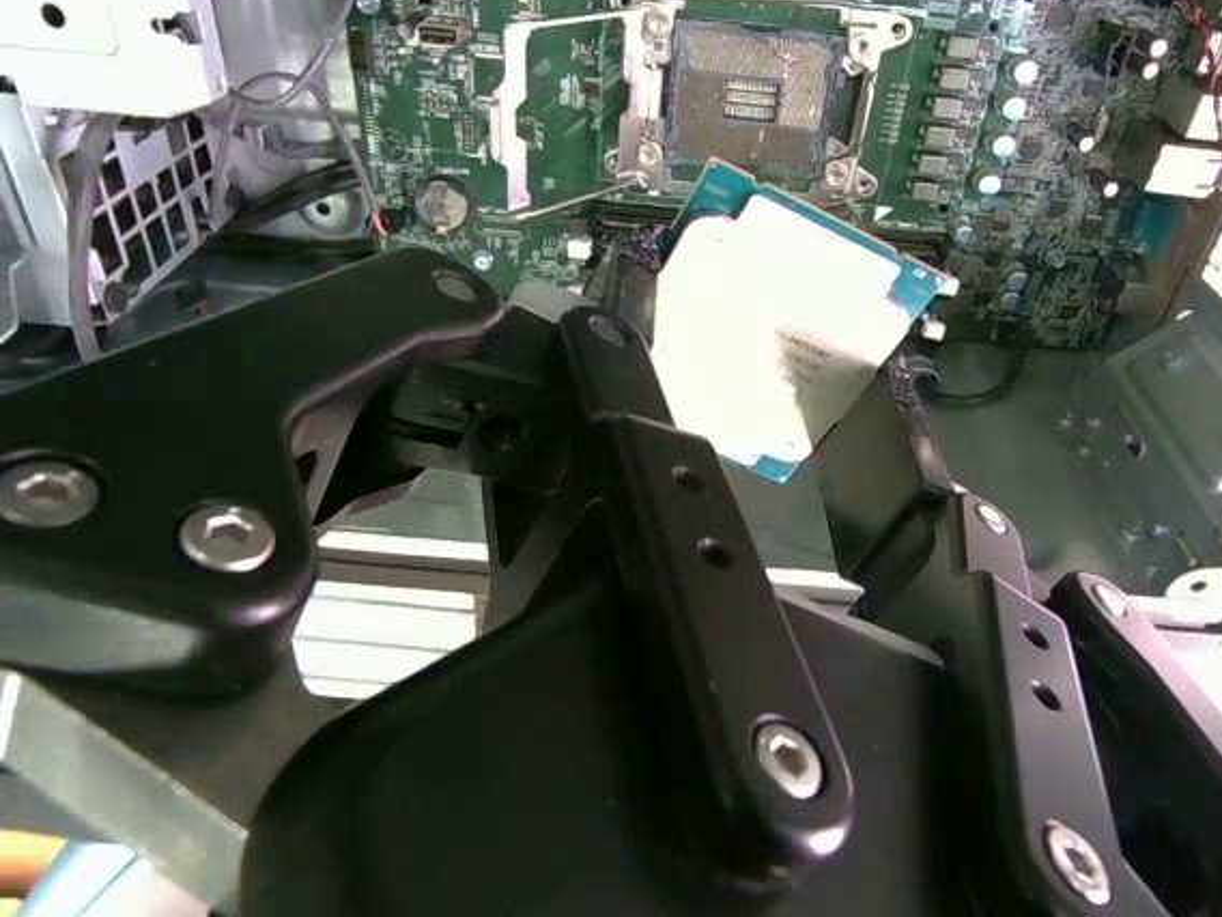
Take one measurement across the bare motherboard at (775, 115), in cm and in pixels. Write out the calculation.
True span ~ 29.1 cm
Edge pixels: (362, 115), (1197, 115)
Span in the image = 1197 - 362 = 835 px
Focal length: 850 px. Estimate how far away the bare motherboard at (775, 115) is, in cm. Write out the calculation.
Distance = focal length * true span / span in the image = 850 * 29.1 / 835 = 29.6 cm
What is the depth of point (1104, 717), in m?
0.102
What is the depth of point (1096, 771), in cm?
7.7
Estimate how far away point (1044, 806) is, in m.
0.071
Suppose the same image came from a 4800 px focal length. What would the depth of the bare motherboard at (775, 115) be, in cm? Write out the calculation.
Distance = focal length * true span / span in the image = 4800 * 29.1 / 835 = 167.3 cm
